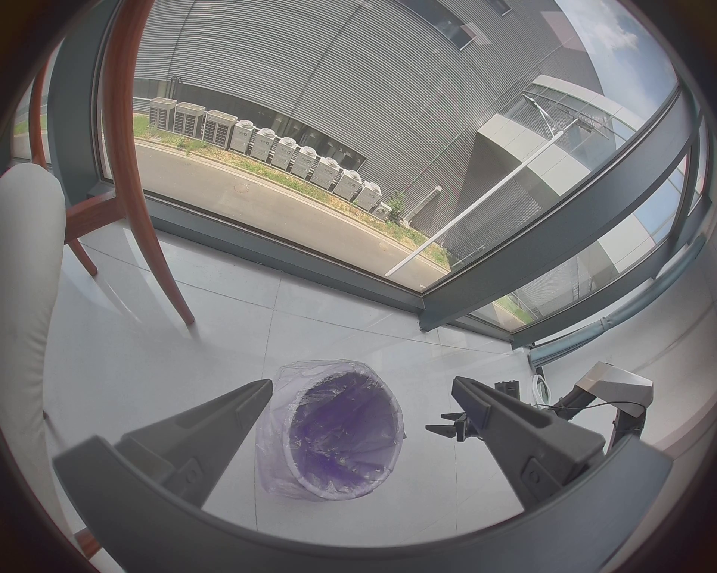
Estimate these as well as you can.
Checking: how far is the spot at pixel (319, 198) from my camera right now, in centimeters? A rough figure will do. Spell it out. fifty centimetres
Camera distance of the spot at pixel (344, 128), in centimeters? A rough figure will do. Spell it out. thirty-five centimetres
What's the depth to the spot at pixel (509, 144), in centimeters? A rough figure will do. Spell it out. thirty-five centimetres
the depth at the spot at pixel (321, 319), in centimeters? A rough figure will do. Spell it out. sixty centimetres
Depth to the spot at pixel (334, 426), please. Answer in centimeters. A rough figure will do. Spell it out. thirty-seven centimetres
Say the depth of the spot at pixel (360, 456). Answer in centimeters. A rough figure will do. Spell it out. thirty centimetres
How far from the camera would you say the spot at pixel (220, 228) is, in centimeters? A rough figure will do. Spell it out. forty-nine centimetres
